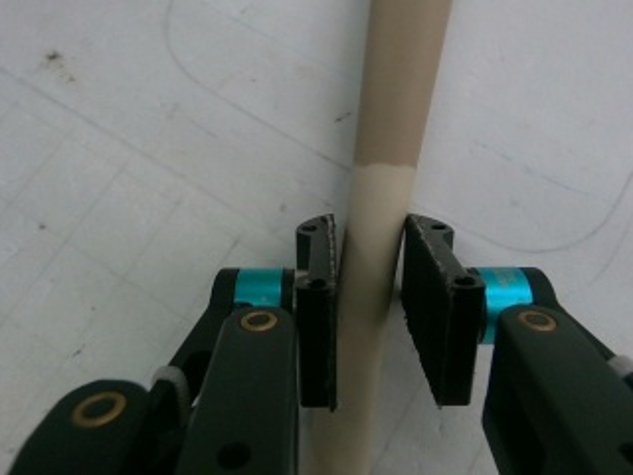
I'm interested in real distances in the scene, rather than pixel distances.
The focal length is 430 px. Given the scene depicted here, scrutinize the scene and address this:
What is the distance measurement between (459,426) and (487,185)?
0.06 meters

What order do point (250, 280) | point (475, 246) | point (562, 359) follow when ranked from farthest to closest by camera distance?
point (475, 246), point (250, 280), point (562, 359)

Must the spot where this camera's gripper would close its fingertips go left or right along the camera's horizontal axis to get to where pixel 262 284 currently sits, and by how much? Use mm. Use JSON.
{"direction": "left", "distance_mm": 22}

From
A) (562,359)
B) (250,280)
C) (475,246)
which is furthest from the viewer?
(475,246)

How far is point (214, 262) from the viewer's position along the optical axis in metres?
0.11

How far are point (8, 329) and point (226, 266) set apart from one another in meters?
0.06

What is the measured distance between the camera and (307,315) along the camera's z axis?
0.07 m

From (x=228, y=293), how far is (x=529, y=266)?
0.253ft

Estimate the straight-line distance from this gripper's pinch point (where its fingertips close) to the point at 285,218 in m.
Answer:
0.02

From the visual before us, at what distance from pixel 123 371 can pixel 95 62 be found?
90 mm

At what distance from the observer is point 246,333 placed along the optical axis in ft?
0.21

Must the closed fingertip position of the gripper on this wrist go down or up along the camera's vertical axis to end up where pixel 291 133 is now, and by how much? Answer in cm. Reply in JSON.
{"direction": "up", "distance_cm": 3.5}

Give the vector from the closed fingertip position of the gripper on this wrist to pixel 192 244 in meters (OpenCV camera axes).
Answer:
(-0.044, -0.004, 0.003)

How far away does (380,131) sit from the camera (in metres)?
0.09

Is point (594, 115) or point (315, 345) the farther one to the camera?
point (594, 115)

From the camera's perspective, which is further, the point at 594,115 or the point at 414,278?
the point at 594,115

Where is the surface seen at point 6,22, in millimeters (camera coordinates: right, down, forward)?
(-95, -66, 133)

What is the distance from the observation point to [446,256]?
7.7 cm

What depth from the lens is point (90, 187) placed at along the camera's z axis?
0.12 metres

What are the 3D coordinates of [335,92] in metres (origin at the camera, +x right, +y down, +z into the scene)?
(0.005, -0.042, 0.124)

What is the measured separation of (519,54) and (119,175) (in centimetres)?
12.0

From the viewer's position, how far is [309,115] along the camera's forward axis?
0.401ft

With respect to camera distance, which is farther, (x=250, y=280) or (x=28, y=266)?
(x=28, y=266)

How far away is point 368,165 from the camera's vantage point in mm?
89

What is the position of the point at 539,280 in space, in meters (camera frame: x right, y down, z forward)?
(0.041, 0.008, 0.078)

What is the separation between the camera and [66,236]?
4.58 inches
